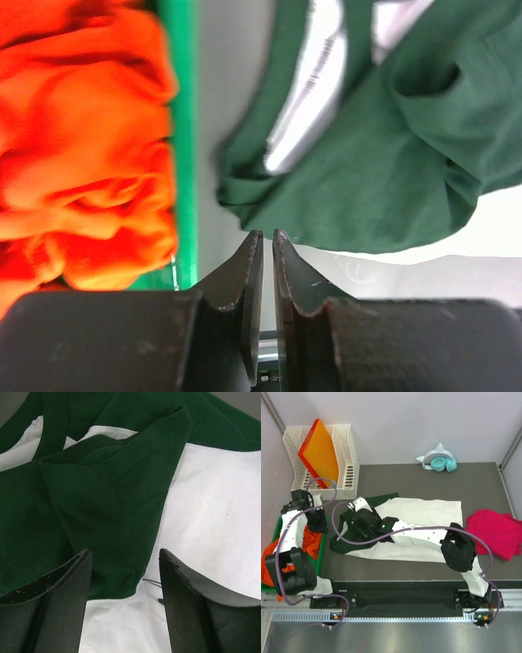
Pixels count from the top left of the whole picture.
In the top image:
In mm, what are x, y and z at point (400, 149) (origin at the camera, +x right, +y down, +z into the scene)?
(91, -32, 215)

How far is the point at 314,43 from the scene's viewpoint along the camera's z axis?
198mm

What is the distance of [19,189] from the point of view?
0.13m

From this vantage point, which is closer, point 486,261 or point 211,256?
point 211,256

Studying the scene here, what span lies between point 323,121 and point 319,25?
59 millimetres

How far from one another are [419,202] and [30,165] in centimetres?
23.9

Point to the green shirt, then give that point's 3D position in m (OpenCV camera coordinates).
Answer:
[392, 148], at (0.085, -0.032, 0.213)

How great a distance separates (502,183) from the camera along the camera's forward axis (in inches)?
9.59

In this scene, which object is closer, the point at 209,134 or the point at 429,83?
the point at 429,83

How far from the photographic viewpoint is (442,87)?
187 millimetres

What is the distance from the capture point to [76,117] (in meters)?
0.12

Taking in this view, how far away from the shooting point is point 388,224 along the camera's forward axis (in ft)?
0.79

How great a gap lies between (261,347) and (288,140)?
0.24m

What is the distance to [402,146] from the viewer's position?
21.5 centimetres

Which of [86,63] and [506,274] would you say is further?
[506,274]

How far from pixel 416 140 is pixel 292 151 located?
0.09m

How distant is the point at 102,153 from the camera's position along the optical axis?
123 millimetres

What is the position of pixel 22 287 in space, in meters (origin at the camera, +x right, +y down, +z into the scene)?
(-0.135, 0.051, 0.176)
